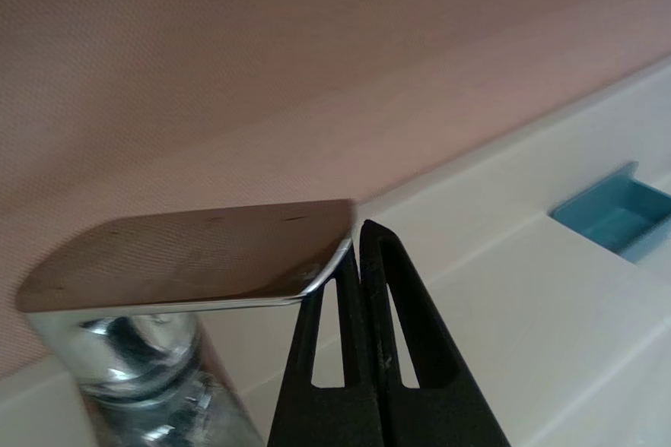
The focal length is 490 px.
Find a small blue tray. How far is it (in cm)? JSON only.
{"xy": [623, 214], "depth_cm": 43.6}
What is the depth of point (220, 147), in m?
0.241
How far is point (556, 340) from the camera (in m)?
0.300
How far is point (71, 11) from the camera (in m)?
0.180
